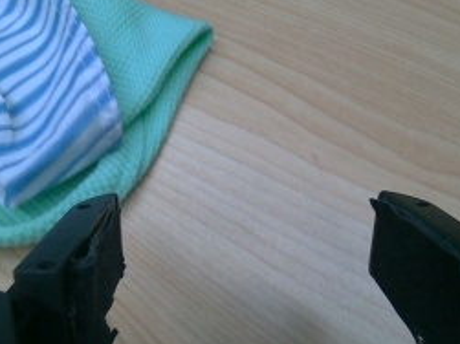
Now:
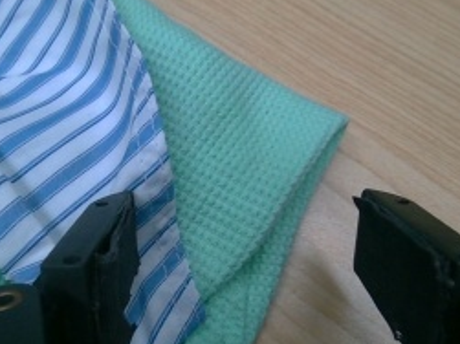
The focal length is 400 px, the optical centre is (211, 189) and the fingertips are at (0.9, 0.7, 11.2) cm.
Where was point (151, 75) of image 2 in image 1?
[74, 9]
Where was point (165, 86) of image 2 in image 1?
[82, 12]
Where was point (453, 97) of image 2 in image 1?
[292, 14]
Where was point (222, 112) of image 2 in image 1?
[120, 22]
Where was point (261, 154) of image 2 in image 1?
[149, 46]
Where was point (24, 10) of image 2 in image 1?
out of view
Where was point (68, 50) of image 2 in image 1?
[11, 0]
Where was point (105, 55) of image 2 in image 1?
out of view
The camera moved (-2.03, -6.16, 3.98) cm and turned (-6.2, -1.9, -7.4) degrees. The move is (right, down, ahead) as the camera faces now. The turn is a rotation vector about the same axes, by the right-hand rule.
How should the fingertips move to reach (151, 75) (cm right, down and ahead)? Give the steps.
Same point in image 1: (74, 9)
Lens distortion: small
Without the rotation = (74, 9) rotated by (6.2, 1.9, 7.4) degrees = (109, -60)
Parallax in y = -60 - 75 = -135 px
Pixels from centre = -60 - 189 = -249 px
Depth = (focal length × move down - pixels from centre × move ahead) / parallax = (400 × (-6.16) - (-249) × 3.98) / (-135) = (-2464 - (-991.02)) / (-135) = -1472.98 / (-135) = 10.9 cm
Right of the camera = (x - centre x) × depth / focal length = (151 - 211) × 10.9 / 400 = -1.6 cm
Down from the camera = (y - centre y) × depth / focal length = (75 - 189) × 10.9 / 400 = -3.1 cm
From the fingertips = (right, down, depth) - fingertips = (-1.6, -3.1, 10.9) - (0.9, 0.7, 11.2) = (-2.5, -3.8, -0.3) cm
Between the fingers? no
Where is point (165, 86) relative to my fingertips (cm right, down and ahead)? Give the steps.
Same point in image 1: (82, 12)
Lens distortion: small
Without the rotation = (82, 12) rotated by (6.2, 1.9, 7.4) degrees = (117, -56)
Parallax in y = -56 - 86 = -142 px
Pixels from centre = -56 - 189 = -245 px
Depth = (focal length × move down - pixels from centre × move ahead) / parallax = (400 × (-6.16) - (-245) × 3.98) / (-142) = (-2464 - (-975.1)) / (-142) = -1488.9 / (-142) = 10.5 cm
Right of the camera = (x - centre x) × depth / focal length = (165 - 211) × 10.5 / 400 = -1.2 cm
Down from the camera = (y - centre y) × depth / focal length = (86 - 189) × 10.5 / 400 = -2.7 cm
From the fingertips = (right, down, depth) - fingertips = (-1.2, -2.7, 10.5) - (0.9, 0.7, 11.2) = (-2.1, -3.4, -0.7) cm
Between the fingers? no
